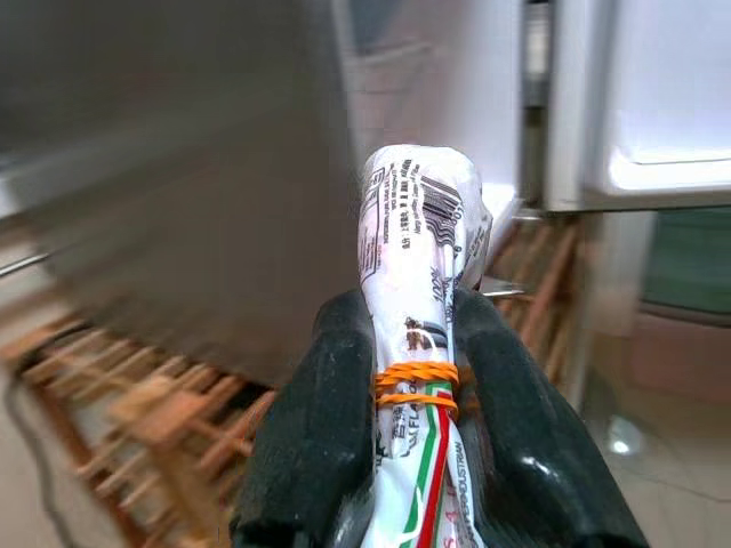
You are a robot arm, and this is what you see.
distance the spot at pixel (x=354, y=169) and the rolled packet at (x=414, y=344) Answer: 19.6 cm.
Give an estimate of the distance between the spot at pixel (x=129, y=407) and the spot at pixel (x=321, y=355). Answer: 39.0 cm.
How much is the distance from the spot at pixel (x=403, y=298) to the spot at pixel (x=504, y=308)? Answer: 40.8 cm.
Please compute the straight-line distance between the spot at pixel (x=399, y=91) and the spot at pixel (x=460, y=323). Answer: 58.7 cm.
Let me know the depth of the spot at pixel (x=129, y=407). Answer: 39.1 cm.
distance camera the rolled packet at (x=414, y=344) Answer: 7.7 cm.
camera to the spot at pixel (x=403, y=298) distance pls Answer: 8.2 cm.
